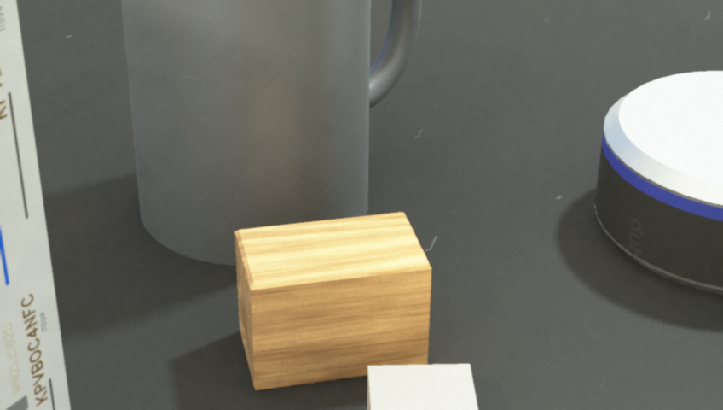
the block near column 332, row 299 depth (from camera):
32.3 cm
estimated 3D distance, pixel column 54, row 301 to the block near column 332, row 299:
10.4 cm
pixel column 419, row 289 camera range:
32.8 cm
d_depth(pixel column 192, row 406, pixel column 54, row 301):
9.7 cm
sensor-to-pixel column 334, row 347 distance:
33.1 cm
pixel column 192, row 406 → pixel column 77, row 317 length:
5.2 cm
